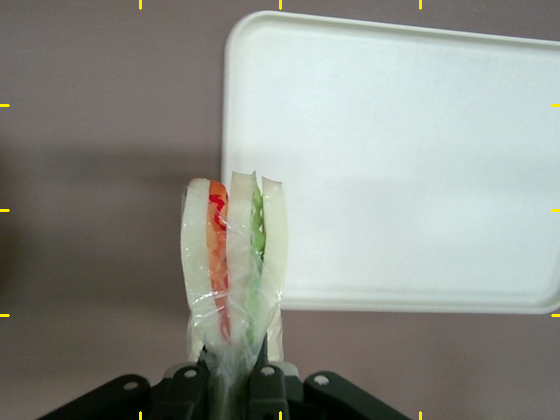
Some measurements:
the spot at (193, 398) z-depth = 3.8 in.
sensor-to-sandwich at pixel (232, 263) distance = 6.0 in.
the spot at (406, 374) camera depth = 15.4 in.
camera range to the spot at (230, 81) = 11.6 in.
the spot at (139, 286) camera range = 13.3 in.
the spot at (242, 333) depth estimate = 5.5 in.
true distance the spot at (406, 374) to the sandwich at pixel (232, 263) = 13.2 in.
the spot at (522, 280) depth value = 14.6 in.
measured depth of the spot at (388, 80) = 12.0 in.
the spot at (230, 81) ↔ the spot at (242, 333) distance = 8.9 in.
